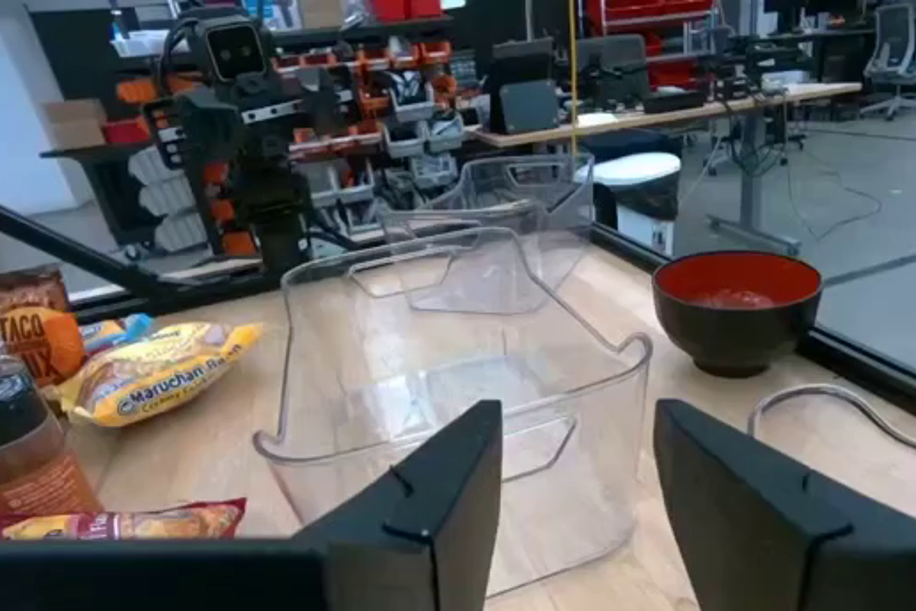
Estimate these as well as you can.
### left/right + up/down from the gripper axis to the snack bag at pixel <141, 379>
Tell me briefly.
Move 293 mm left and 132 mm down.

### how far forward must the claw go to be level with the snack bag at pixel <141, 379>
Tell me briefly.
Looks like 283 mm.

